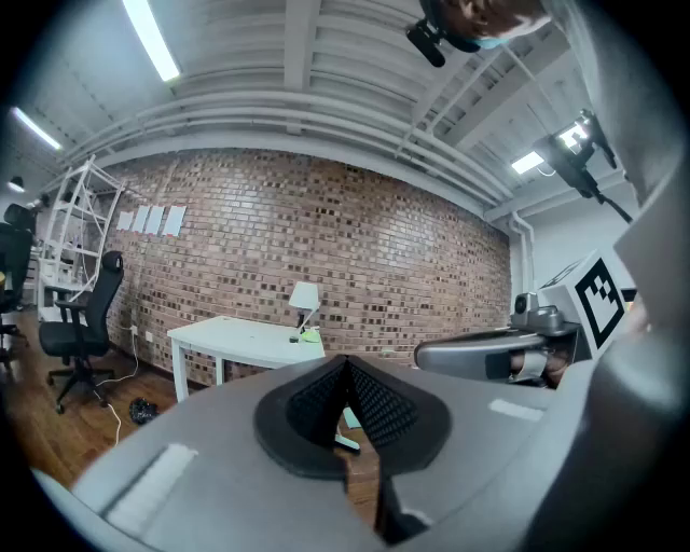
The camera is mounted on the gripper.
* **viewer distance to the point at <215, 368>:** 1.1 meters
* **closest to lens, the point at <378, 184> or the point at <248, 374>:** the point at <248, 374>
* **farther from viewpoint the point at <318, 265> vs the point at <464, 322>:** the point at <464, 322>
